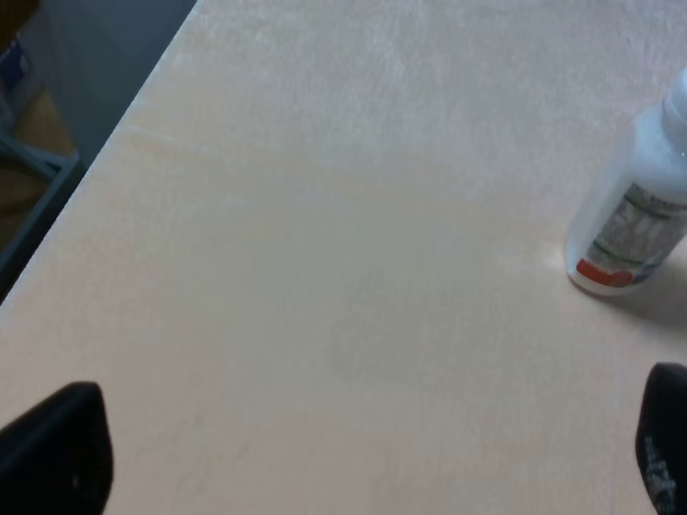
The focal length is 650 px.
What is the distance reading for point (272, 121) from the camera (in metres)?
0.505

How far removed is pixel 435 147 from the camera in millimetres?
498

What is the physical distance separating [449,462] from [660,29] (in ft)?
1.564

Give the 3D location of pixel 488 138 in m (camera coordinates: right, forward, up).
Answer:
(0.108, 0.508, 0.095)

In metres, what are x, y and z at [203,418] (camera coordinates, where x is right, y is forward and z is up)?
(-0.080, 0.359, -0.086)

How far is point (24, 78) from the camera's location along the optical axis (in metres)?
1.375

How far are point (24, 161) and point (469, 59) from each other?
3.715 ft

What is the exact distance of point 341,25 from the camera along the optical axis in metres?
0.588

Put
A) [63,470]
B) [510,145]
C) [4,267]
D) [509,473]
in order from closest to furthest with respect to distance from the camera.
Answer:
[63,470] < [509,473] < [510,145] < [4,267]

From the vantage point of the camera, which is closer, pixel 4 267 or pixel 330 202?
pixel 330 202

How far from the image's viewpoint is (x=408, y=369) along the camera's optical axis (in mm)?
385

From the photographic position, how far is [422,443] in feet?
1.174

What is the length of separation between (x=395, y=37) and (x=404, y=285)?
0.269 metres

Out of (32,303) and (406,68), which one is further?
(406,68)

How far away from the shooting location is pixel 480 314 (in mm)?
411

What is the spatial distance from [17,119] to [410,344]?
129.4 centimetres

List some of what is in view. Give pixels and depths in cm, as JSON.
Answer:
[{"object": "bottle", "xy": [633, 215], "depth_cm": 36.4}]

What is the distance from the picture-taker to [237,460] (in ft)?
1.136
